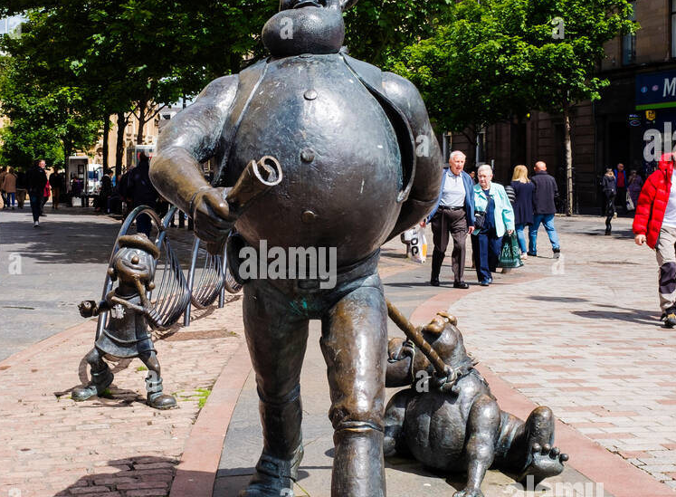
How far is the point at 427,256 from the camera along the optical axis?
21.9 meters

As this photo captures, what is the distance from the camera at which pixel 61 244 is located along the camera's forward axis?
2429 cm

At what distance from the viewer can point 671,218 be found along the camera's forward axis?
1203 cm

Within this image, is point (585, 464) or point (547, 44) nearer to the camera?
point (585, 464)

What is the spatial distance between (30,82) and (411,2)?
11.7 meters

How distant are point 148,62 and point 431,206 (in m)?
17.0

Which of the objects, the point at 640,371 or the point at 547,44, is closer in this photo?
the point at 640,371

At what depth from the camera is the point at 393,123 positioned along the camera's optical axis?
4.13m

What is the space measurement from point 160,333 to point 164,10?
11763mm

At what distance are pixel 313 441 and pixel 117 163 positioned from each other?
40902mm

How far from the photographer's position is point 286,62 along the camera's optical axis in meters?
4.06

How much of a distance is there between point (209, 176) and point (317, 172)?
0.55 meters

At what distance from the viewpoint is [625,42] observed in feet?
148

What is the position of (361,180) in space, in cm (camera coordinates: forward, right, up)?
(387, 8, 24)

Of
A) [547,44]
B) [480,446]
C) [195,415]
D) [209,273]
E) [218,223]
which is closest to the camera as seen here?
[218,223]

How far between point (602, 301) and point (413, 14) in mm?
7687

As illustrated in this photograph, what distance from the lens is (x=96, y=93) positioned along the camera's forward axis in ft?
73.3

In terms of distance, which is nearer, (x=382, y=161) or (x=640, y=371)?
(x=382, y=161)

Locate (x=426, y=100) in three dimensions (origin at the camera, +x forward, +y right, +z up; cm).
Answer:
(4571, 365, 612)

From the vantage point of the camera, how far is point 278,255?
3.97 metres

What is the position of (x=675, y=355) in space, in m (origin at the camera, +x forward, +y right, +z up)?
(9.70, 2.97, -0.94)

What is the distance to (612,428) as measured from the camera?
21.9ft

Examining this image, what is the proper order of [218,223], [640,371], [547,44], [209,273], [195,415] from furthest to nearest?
[547,44] → [209,273] → [640,371] → [195,415] → [218,223]
